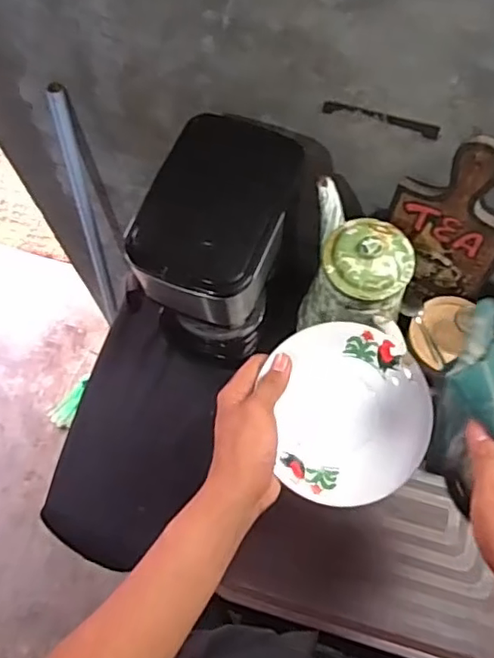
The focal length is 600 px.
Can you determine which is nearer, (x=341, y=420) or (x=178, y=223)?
(x=341, y=420)

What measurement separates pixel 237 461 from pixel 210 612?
0.737 ft

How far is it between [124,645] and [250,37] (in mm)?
525

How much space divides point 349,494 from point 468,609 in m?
0.290

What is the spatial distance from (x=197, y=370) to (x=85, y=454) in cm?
17.3

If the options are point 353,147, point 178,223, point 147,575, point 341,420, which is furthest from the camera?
point 353,147

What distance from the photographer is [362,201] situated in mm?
745

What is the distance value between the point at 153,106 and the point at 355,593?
0.608 meters

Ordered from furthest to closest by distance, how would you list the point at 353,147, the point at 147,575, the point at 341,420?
the point at 353,147 > the point at 341,420 > the point at 147,575

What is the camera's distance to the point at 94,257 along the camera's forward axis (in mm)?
1010

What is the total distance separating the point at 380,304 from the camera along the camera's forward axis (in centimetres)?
65.3

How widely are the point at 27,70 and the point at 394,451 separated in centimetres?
59.4

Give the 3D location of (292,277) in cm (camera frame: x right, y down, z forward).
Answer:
(6.2, -7.2, 81.5)

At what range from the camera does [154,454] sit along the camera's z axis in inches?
30.09

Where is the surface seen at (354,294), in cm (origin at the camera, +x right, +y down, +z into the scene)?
(11.3, -3.8, 63.2)

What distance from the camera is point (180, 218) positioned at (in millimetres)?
574

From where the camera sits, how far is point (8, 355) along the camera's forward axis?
4.897 ft

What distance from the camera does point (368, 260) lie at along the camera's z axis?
62.3 cm

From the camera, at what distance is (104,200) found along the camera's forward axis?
913 mm

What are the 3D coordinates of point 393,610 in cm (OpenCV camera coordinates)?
(16.5, 31.6, 68.9)

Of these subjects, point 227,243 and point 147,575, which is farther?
point 227,243

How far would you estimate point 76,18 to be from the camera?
0.603 m
